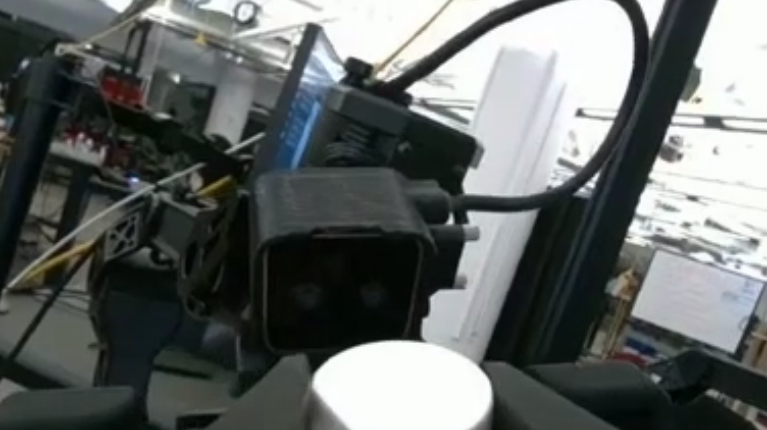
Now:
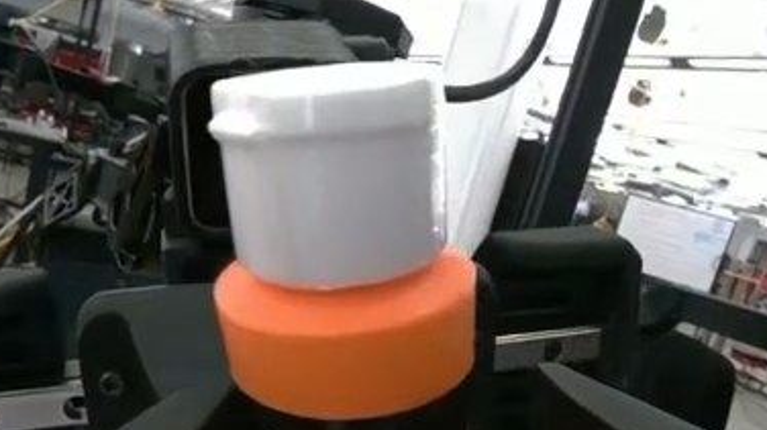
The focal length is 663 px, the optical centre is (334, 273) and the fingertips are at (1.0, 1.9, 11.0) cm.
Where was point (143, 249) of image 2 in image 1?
[213, 298]
